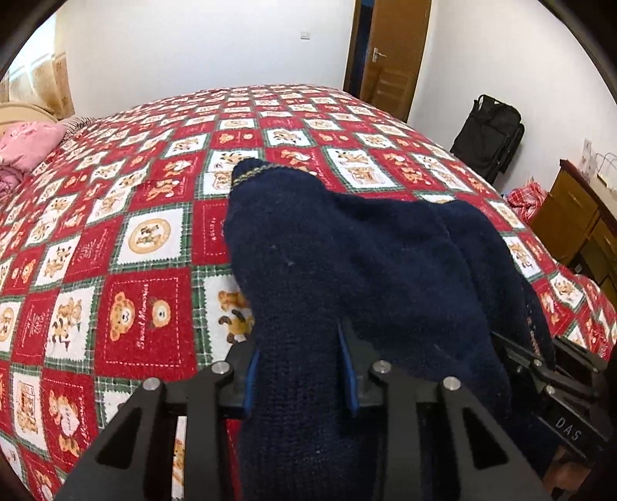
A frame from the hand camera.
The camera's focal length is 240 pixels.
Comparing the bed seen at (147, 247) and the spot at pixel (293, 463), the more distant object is the bed seen at (147, 247).
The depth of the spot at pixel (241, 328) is fifteen centimetres.
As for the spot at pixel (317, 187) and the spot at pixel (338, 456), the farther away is the spot at pixel (317, 187).
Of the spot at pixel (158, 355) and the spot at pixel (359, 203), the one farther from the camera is the spot at pixel (359, 203).
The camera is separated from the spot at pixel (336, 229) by eighteen centimetres.
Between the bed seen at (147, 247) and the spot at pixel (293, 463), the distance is twenty-one centimetres.
